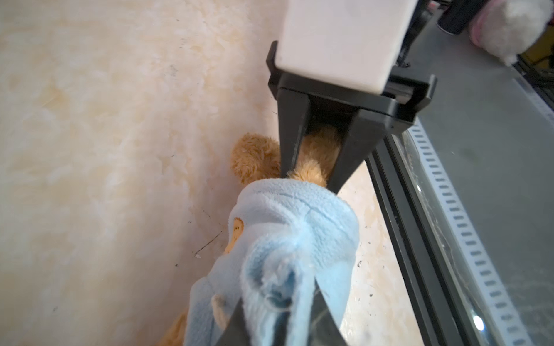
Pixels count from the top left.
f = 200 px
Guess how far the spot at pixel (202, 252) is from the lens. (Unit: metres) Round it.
0.22 m from the camera.
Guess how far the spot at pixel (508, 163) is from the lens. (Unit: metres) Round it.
0.34 m from the camera.
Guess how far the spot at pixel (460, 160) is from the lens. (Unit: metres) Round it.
0.32 m from the camera.
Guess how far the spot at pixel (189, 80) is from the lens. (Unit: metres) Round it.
0.31 m from the camera.
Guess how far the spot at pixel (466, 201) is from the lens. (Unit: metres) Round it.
0.29 m from the camera.
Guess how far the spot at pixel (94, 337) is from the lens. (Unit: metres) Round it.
0.18 m from the camera.
